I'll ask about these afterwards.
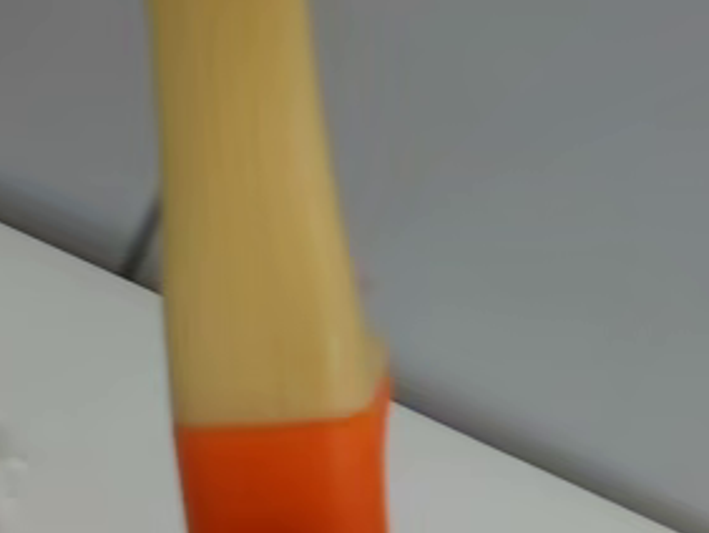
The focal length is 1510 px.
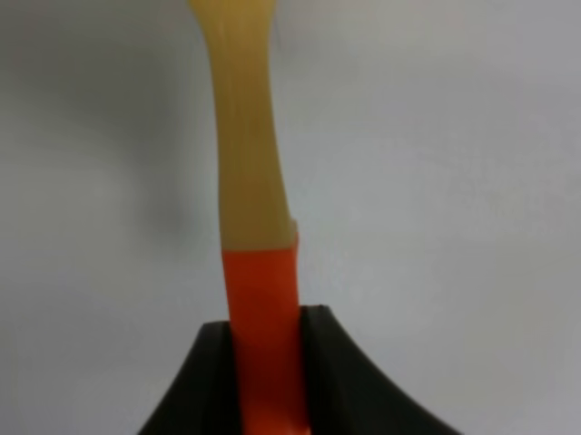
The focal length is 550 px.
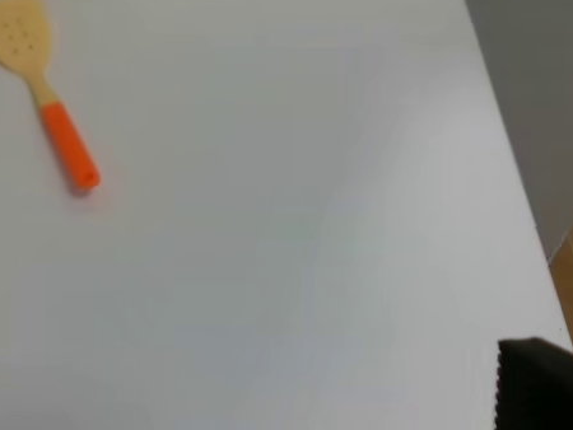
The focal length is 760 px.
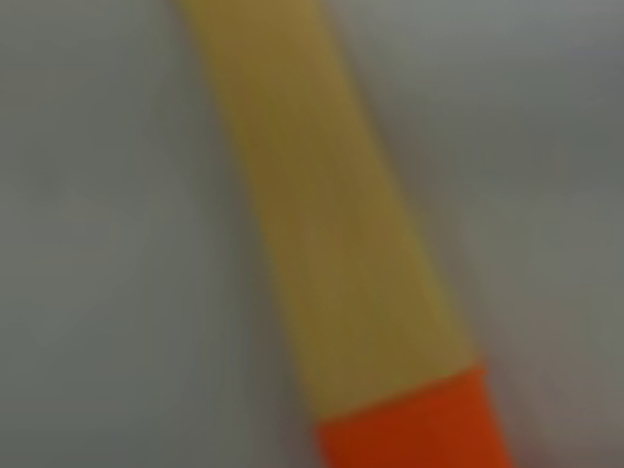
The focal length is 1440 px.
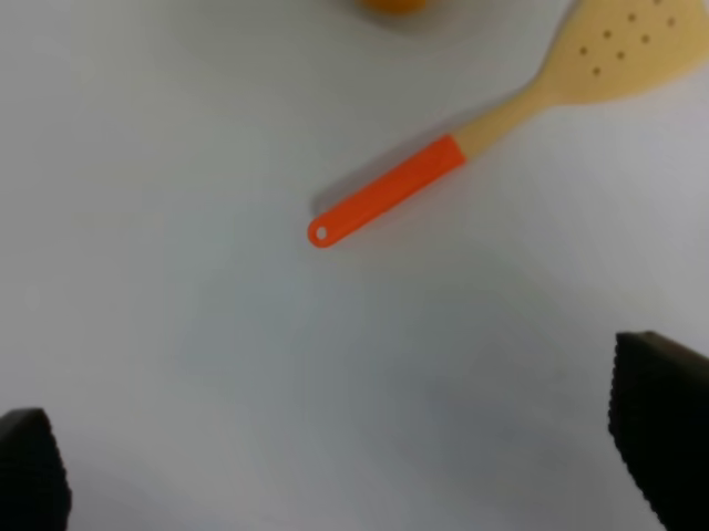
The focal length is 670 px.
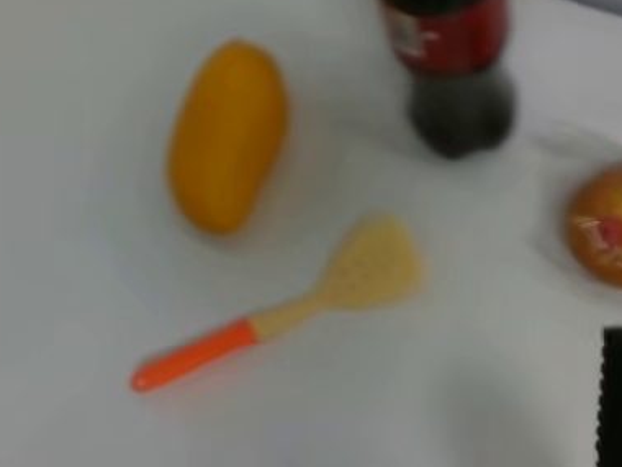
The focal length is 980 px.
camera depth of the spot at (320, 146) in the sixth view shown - 0.594 m
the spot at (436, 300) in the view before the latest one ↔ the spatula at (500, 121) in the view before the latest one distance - 0.076 m
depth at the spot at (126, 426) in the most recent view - 0.561 m
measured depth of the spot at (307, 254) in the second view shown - 0.169 m
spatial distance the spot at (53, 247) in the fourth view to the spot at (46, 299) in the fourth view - 0.005 m
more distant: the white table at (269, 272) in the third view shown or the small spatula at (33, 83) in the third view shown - the small spatula
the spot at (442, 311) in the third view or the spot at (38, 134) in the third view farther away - the spot at (38, 134) in the third view
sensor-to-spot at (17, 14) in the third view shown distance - 0.522 m
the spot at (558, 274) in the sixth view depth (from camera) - 0.529 m
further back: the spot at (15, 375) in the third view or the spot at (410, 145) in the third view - the spot at (410, 145) in the third view
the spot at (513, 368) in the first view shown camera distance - 0.522 m
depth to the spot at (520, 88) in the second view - 0.158 m
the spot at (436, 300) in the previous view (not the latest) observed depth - 0.276 m
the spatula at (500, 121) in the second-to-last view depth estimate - 0.263 m
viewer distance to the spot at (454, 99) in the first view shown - 0.410 m
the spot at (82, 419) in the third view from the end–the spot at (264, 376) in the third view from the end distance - 0.017 m
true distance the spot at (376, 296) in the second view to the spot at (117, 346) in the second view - 0.084 m
